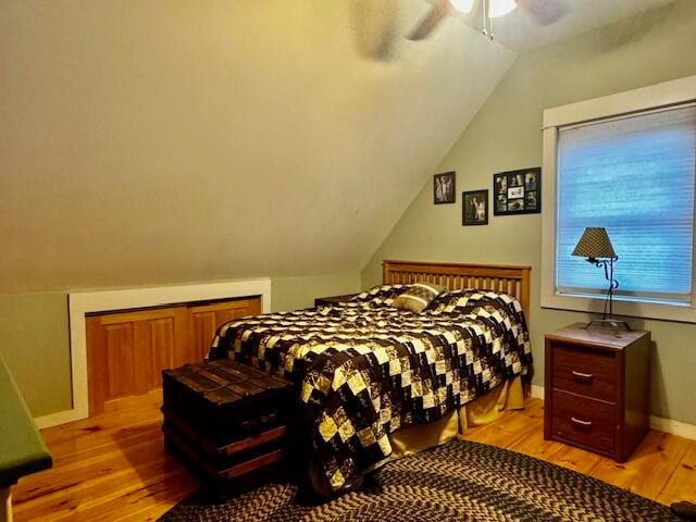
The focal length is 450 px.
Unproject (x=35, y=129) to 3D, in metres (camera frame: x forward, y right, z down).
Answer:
(2.10, -1.46, -0.61)

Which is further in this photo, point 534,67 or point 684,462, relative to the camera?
point 534,67

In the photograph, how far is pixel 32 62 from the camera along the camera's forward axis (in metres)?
1.88

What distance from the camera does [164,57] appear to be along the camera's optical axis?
2.15m

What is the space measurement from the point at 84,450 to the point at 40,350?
2.48 ft

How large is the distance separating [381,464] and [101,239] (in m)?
2.14

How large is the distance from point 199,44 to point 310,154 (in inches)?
43.0

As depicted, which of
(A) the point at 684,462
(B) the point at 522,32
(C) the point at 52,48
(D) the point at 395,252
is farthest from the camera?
(D) the point at 395,252

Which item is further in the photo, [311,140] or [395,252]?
[395,252]

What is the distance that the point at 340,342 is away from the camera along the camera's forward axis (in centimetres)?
243

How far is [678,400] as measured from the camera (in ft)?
8.82

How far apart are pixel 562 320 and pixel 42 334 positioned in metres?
3.48

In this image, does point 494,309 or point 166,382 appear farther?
point 494,309

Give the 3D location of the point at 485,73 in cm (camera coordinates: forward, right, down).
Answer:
(337, 104, -141)

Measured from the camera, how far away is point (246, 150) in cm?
282

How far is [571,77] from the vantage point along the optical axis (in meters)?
3.09

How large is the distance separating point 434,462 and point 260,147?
2121 millimetres

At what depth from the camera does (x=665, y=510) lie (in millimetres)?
1938

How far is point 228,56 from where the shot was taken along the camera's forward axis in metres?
2.31

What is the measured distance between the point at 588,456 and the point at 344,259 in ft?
8.80

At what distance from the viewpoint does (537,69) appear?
327 cm

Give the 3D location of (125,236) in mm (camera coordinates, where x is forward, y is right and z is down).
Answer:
(2869, -1425, -157)

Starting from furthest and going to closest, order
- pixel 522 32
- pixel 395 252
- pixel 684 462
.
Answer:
pixel 395 252
pixel 522 32
pixel 684 462
